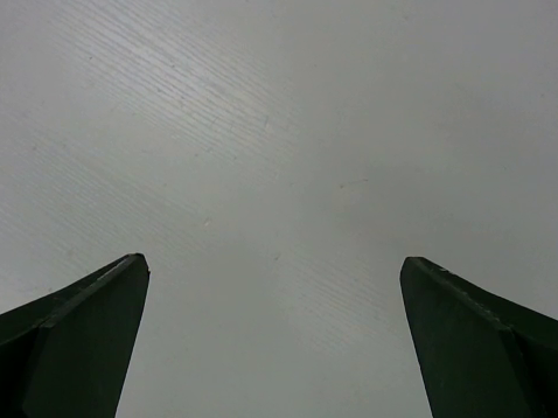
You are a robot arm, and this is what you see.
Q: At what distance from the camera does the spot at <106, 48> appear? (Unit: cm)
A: ~32.0 centimetres.
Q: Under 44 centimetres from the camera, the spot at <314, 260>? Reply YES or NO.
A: YES.
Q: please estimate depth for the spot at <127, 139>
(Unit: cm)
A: ~31.4 centimetres.
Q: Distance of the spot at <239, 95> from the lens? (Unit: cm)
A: ~32.5 centimetres.
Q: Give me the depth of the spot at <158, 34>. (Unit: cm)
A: ~32.5 centimetres.
